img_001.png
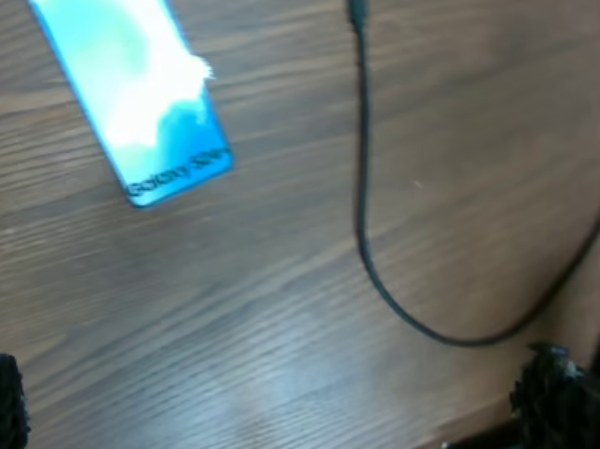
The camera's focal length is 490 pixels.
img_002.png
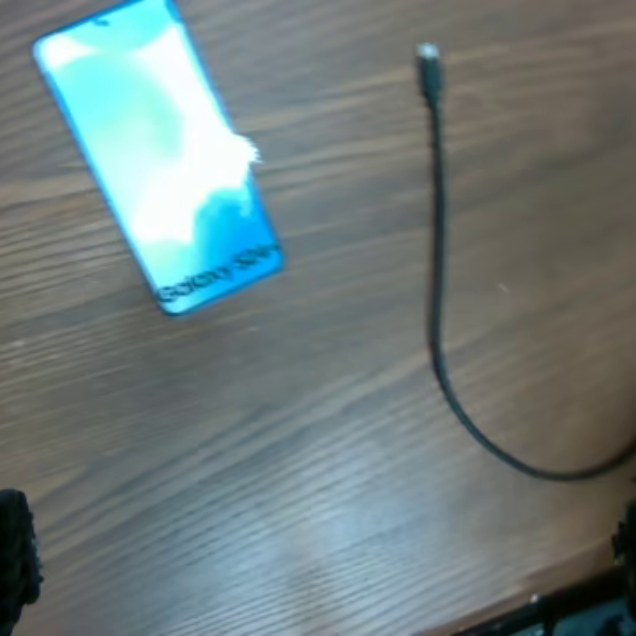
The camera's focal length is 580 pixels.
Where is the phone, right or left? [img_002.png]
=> left
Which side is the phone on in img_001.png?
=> left
